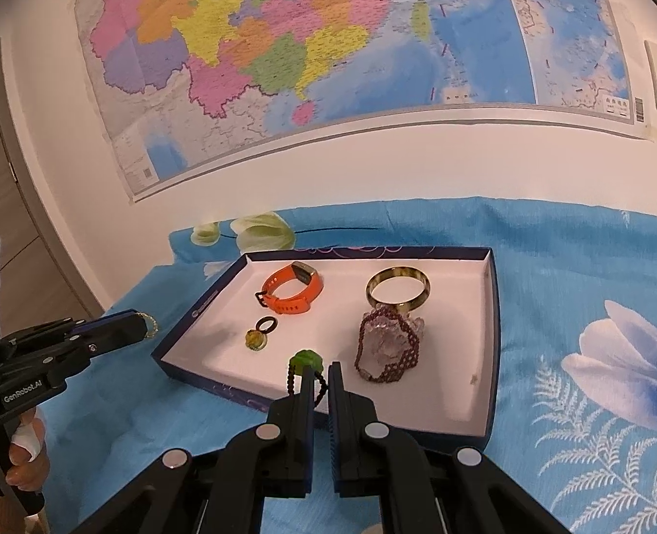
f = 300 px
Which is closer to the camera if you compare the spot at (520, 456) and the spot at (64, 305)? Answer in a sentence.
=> When the spot at (520, 456) and the spot at (64, 305) are compared by distance to the camera, the closer is the spot at (520, 456).
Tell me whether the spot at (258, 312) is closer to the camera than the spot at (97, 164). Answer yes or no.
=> yes
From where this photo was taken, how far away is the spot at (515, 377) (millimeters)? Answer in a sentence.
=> From the viewpoint of this photo, the spot at (515, 377) is 168mm away.
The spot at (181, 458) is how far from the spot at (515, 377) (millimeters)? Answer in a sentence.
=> The straight-line distance between the spot at (515, 377) and the spot at (181, 458) is 205mm.
